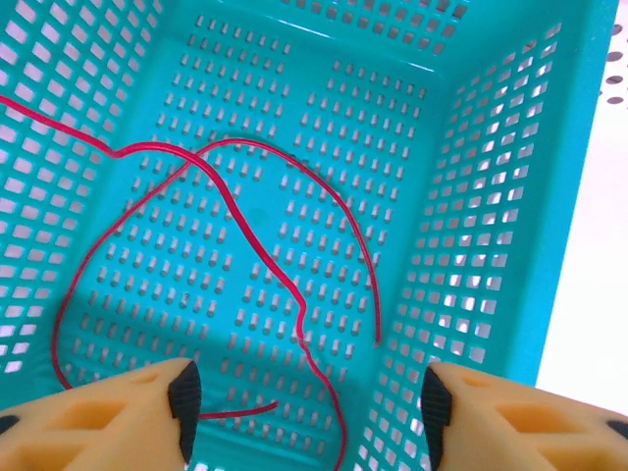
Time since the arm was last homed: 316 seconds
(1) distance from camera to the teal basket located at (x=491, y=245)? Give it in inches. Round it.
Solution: 7 inches
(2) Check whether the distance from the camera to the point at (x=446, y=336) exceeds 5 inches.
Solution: yes
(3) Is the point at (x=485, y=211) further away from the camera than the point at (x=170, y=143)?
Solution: no
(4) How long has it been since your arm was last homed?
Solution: It has been 316 seconds since my arm was last homed.
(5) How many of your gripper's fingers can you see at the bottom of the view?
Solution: Two fingers.
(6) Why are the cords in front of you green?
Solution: The cords aren't green; they are red.
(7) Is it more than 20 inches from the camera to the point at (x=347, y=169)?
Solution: no
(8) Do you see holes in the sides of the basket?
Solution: Yes, many.
